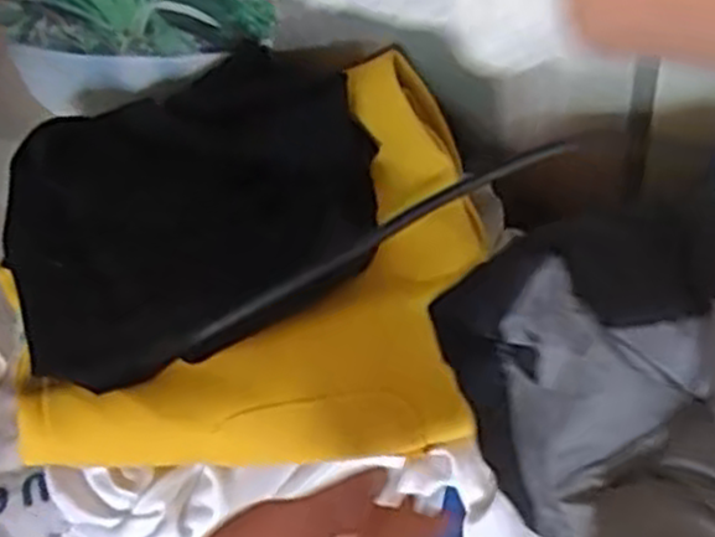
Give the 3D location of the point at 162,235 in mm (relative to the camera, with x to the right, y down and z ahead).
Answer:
(-116, -20, 565)

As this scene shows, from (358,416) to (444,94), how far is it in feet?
0.712

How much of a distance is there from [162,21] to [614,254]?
0.322 meters

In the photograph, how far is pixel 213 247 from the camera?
0.555 meters

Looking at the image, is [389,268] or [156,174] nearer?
[389,268]

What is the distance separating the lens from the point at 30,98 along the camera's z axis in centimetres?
67.1

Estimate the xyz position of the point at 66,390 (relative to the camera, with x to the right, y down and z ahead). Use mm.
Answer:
(-160, 67, 521)

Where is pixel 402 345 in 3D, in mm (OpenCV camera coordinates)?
(25, 42, 511)

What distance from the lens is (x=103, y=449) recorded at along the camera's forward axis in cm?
53.0

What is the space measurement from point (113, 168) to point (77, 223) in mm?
42

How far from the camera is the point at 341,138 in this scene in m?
0.554

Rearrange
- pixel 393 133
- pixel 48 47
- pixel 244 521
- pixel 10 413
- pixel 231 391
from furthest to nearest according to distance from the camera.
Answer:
pixel 10 413
pixel 48 47
pixel 393 133
pixel 231 391
pixel 244 521

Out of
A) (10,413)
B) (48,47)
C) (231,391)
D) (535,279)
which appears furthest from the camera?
(10,413)

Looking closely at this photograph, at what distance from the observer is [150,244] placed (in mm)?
564

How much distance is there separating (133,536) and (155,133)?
247 mm

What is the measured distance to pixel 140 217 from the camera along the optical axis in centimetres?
57.4

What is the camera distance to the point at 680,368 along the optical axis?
1.386 ft

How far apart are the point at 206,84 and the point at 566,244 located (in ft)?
0.866

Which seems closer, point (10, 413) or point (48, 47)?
point (48, 47)

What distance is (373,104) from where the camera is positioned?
561mm

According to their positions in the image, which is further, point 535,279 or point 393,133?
point 393,133

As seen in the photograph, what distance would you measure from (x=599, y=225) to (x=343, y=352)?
0.503 ft

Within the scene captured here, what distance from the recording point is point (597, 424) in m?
0.421
